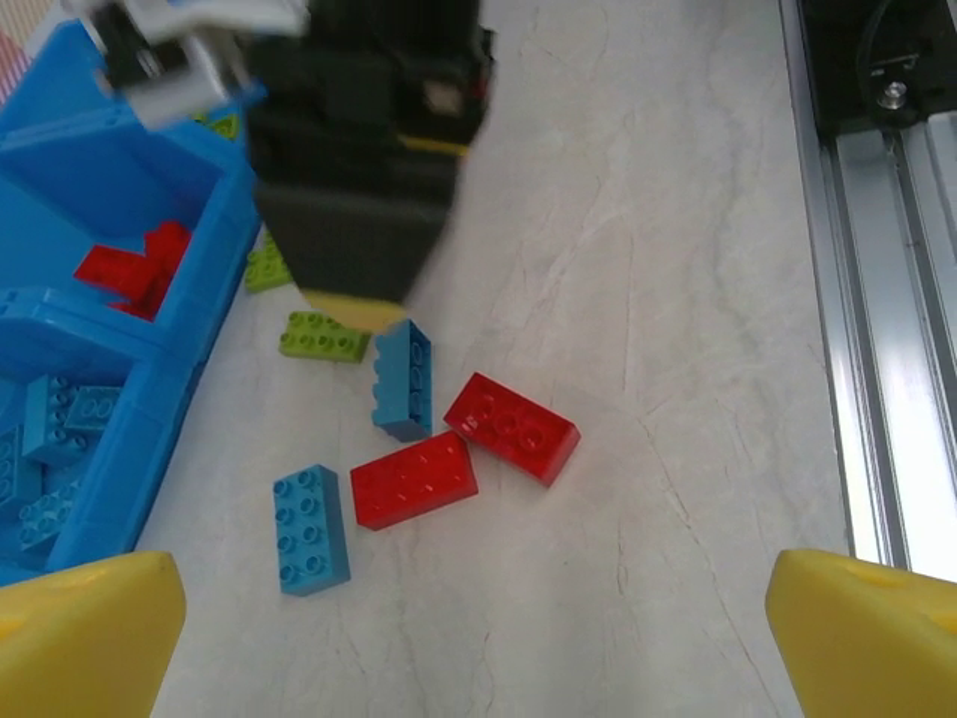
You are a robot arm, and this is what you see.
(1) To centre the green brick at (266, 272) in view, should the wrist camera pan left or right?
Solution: Left.
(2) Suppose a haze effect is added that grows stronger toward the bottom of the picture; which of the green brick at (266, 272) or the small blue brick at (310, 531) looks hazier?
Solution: The small blue brick.
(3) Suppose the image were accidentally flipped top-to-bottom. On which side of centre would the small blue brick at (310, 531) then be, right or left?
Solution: Left.
